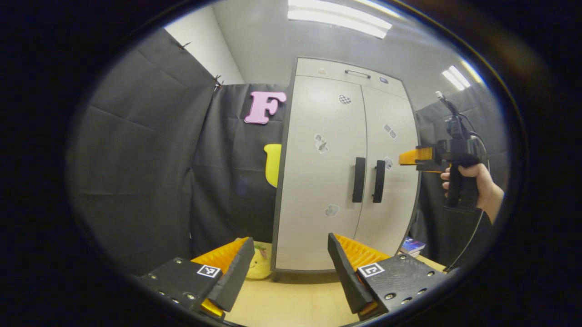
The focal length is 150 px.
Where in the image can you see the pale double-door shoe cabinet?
(318,181)

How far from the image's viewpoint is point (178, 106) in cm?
62.5

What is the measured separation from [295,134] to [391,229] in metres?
0.531

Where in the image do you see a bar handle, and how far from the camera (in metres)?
(357, 72), 0.454 metres

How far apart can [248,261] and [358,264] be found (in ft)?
0.341

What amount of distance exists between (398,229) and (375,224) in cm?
14.1

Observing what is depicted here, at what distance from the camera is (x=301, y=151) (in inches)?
16.86

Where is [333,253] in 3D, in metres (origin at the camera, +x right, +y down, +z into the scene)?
(0.042, 0.098, 0.114)

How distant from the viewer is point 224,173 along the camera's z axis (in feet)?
2.803

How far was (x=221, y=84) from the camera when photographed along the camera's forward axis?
103.1 cm

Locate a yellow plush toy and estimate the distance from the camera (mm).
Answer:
[259,265], 424 mm

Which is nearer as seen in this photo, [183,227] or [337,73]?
[337,73]

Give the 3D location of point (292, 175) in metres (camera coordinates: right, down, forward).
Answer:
(0.005, 0.033, 0.423)

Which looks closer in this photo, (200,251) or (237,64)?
(200,251)

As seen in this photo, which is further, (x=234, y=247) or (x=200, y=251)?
(x=200, y=251)

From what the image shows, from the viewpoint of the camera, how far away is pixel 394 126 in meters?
0.432

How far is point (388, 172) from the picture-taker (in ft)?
1.376

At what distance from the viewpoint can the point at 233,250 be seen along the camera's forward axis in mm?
106

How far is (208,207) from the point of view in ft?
2.639

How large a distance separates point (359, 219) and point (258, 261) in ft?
1.361
